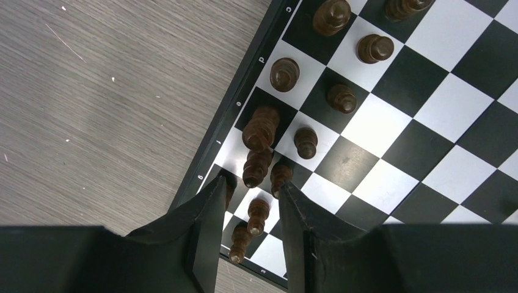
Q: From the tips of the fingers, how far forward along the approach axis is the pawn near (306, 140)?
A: 2.1 centimeters
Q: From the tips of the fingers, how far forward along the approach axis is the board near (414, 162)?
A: 2.2 centimeters
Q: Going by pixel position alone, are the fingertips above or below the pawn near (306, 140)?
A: Below
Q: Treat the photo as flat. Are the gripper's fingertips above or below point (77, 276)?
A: Above
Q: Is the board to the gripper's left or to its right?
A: Right
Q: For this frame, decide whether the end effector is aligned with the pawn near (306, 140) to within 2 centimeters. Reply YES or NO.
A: NO
